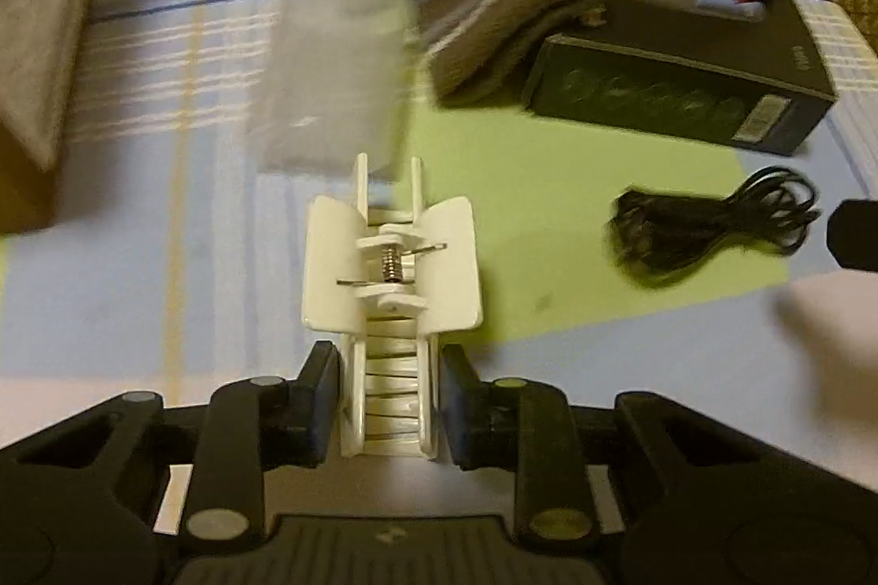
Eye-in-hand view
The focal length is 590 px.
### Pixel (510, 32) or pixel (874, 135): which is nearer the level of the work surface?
Pixel (874, 135).

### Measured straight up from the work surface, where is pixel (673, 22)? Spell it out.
Four centimetres.

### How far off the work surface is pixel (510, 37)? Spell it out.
Three centimetres.

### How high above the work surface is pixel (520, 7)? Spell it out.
Five centimetres.

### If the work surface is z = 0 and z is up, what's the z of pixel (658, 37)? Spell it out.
Four centimetres.

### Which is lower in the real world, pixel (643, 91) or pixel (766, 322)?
Pixel (766, 322).

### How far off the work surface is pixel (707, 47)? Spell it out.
Four centimetres.

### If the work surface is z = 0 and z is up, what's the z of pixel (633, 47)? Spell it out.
Four centimetres.

